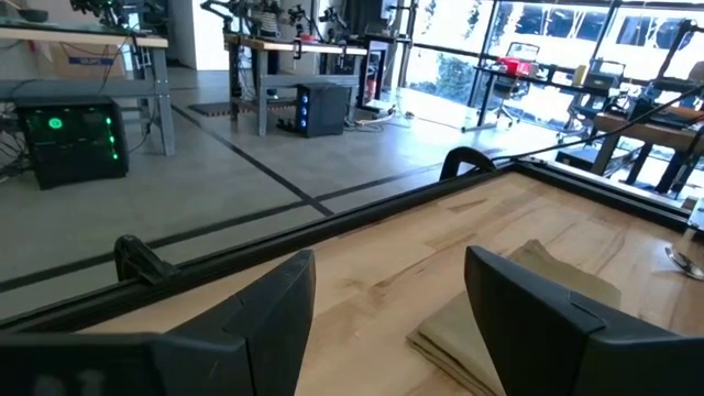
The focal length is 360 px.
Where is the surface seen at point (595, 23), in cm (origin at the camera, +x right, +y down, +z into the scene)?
(247.6, -184.3, 363.6)

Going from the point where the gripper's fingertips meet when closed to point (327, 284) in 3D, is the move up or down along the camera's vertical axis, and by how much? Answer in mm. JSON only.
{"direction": "down", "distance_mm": 65}

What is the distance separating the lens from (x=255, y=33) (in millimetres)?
3359

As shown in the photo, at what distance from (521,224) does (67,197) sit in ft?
7.87

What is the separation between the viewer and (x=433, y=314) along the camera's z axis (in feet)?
1.06

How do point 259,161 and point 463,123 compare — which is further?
point 463,123

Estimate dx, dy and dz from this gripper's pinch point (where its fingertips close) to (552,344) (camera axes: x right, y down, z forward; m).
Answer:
(0.026, 0.007, -0.044)

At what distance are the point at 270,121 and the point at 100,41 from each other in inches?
73.14

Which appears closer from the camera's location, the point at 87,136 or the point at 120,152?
the point at 87,136

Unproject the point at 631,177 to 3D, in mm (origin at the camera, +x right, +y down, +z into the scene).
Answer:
(2172, -193, 2771)

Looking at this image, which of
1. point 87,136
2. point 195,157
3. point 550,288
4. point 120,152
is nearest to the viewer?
point 550,288

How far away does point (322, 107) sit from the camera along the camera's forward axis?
349.4 centimetres

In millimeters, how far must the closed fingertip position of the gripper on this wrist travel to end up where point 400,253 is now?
327

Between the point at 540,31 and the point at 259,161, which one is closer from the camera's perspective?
the point at 259,161

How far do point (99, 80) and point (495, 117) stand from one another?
13.406 ft

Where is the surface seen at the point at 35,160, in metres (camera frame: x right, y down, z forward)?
(-1.832, -0.242, 2.019)

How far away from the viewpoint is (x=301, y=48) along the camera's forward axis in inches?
122.50

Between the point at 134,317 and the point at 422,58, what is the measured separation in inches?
203.33

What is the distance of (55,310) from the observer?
0.898ft

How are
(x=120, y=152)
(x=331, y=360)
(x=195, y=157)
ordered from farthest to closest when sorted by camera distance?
1. (x=195, y=157)
2. (x=120, y=152)
3. (x=331, y=360)

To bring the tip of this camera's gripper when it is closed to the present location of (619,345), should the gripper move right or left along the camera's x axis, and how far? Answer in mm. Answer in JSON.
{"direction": "right", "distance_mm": 29}

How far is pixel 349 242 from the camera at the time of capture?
439 mm

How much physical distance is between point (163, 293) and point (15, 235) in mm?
1959

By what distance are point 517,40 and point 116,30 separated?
3.99 m

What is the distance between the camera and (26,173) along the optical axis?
2200mm

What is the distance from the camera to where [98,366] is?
0.118 ft

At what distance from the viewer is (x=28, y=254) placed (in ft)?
5.09
